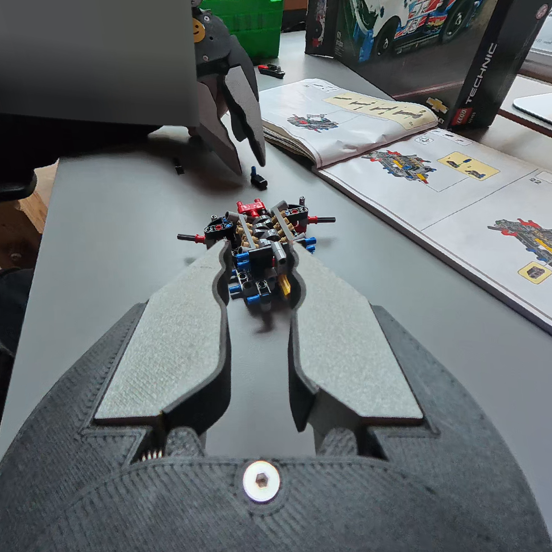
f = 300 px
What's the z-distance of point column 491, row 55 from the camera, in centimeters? 33.7 cm
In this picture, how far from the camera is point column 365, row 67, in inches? 21.2 in
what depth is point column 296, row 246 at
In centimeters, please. 12.9 cm
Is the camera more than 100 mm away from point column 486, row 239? Yes
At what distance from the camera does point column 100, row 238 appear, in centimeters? 26.5 cm
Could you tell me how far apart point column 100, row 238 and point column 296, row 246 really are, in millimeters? 217 mm
